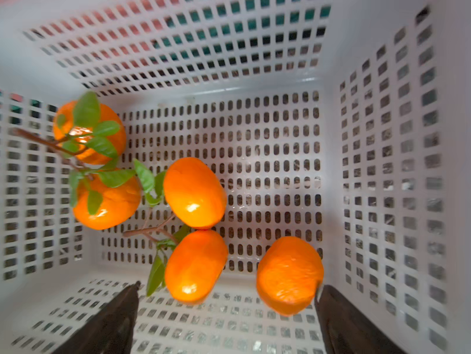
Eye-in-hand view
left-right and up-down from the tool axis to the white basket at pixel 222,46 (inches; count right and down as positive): -0.2, -4.3
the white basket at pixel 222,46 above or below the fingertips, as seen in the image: above
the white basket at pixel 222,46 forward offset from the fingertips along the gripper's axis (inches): 5.5
